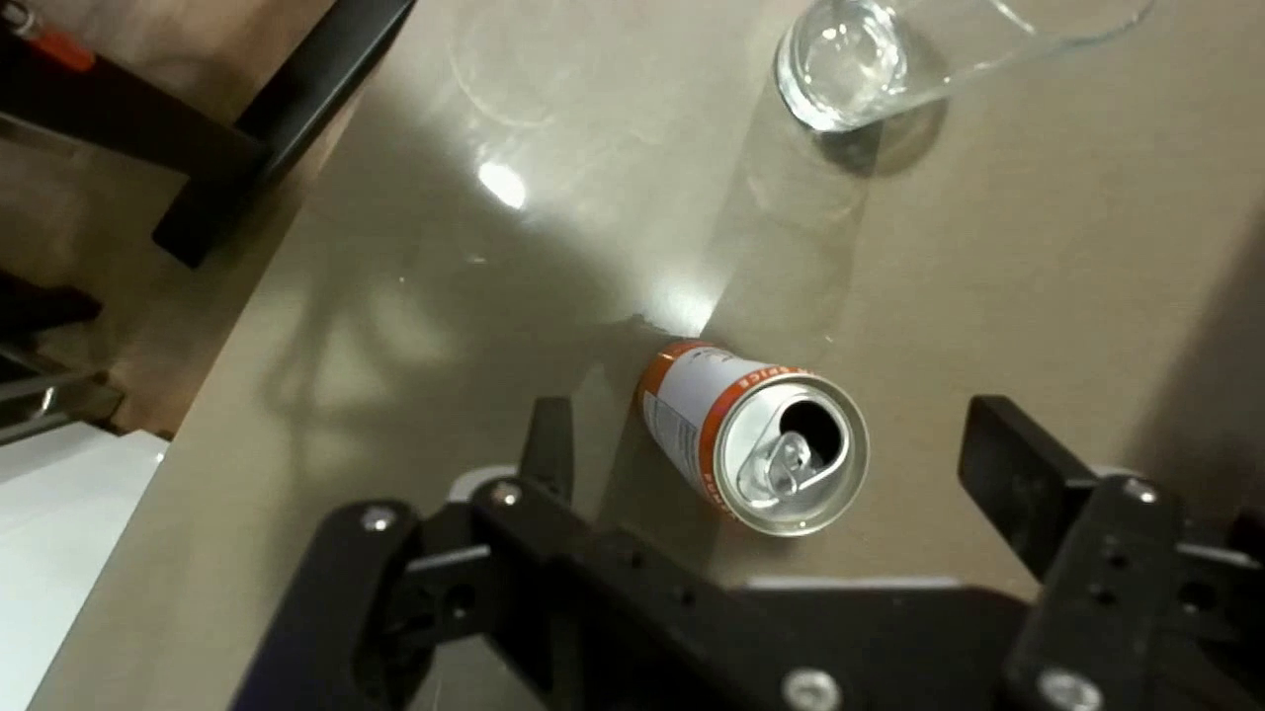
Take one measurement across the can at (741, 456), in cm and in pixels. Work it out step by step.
Physical size ≈ 5.2 cm
Endpoints: (721, 511), (776, 365)
Size in pixels = √((776 − 721)² + (511 − 365)²) = 156 px
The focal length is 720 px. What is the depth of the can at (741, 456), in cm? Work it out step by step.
Distance = focal length × physical size / size in pixels = 720 × 5.2 / 156 = 24.0 cm
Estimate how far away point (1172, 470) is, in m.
0.41
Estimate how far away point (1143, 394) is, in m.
0.41
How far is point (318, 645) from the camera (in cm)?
8.2
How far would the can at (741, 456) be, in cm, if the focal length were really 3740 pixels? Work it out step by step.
Distance = focal length × physical size / size in pixels = 3740 × 5.2 / 156 = 124.7 cm
